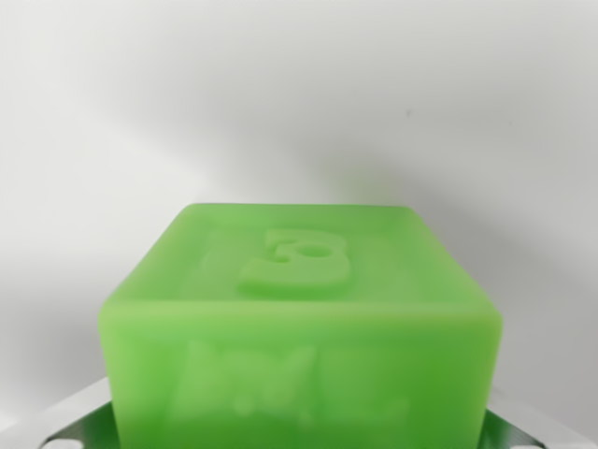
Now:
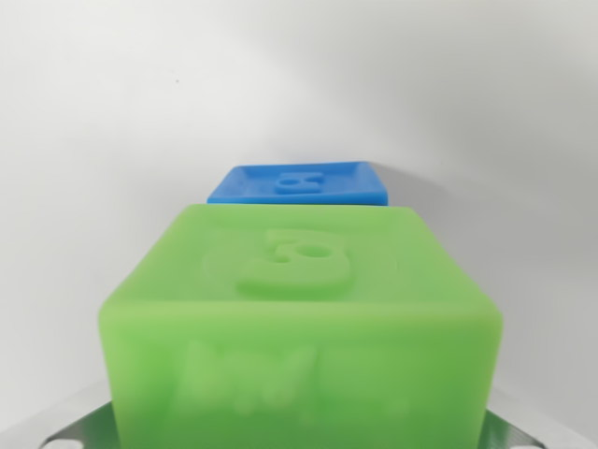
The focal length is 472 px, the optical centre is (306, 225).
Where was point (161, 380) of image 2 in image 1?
moved
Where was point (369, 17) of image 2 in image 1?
out of view
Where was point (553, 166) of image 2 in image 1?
out of view
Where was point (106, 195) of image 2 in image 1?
out of view
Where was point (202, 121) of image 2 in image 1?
out of view
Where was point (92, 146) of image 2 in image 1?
out of view
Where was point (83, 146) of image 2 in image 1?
out of view
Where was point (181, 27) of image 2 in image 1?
out of view
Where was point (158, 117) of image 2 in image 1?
out of view
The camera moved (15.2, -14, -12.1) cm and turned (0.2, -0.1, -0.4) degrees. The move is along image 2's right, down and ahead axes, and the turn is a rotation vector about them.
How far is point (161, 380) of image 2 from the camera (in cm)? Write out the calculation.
Match in image 1: it moved, so can't triangulate
Depth by eye: about 7.3 cm
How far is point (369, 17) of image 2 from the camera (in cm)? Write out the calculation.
Match in image 1: out of view, so can't triangulate
Depth by eye: about 17.2 cm
